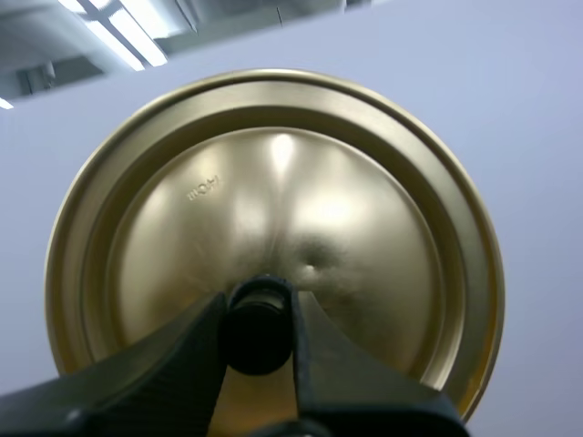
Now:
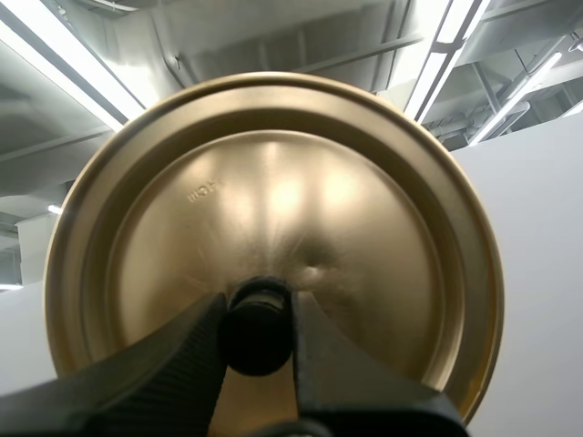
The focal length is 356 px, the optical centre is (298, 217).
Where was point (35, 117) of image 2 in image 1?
out of view
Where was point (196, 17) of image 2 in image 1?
out of view
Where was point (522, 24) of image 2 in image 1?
out of view
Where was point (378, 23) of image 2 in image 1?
out of view
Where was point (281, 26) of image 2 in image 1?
out of view
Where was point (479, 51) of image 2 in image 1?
out of view
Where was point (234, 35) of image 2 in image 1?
out of view
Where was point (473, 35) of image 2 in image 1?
out of view
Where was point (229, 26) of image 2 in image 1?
out of view
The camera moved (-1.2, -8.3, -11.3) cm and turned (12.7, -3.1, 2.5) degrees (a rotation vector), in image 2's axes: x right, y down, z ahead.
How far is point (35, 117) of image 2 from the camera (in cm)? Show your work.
Match in image 1: out of view, so can't triangulate
Depth by eye: about 203.2 cm
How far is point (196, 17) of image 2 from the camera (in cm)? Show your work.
Match in image 1: out of view, so can't triangulate
Depth by eye: about 183.0 cm
